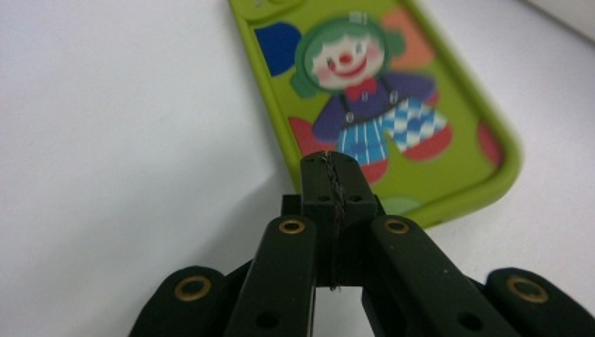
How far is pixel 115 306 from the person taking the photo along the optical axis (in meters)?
0.105

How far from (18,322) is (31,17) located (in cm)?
14.5

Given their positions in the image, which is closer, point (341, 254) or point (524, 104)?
point (341, 254)

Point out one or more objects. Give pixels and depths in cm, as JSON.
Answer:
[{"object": "case", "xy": [392, 106], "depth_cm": 12.4}]

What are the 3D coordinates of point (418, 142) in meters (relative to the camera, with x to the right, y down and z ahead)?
(0.046, -0.010, 0.115)

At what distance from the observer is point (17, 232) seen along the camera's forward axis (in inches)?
4.47

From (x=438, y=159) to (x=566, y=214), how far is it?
67 millimetres

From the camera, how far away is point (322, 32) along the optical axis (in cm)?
14.2

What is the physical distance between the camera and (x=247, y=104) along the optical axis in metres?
0.140

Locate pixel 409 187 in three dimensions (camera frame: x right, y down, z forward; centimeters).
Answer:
(3.8, 0.6, 10.4)

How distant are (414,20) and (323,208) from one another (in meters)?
0.131

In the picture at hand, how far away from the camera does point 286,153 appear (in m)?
0.117

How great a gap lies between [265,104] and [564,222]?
13.5cm

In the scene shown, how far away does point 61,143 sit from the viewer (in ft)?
0.421

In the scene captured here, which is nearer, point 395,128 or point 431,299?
point 431,299

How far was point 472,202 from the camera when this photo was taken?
0.355 ft

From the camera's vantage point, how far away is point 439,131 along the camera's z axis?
0.121 m

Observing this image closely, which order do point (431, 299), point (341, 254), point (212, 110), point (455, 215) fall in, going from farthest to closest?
point (212, 110)
point (455, 215)
point (341, 254)
point (431, 299)
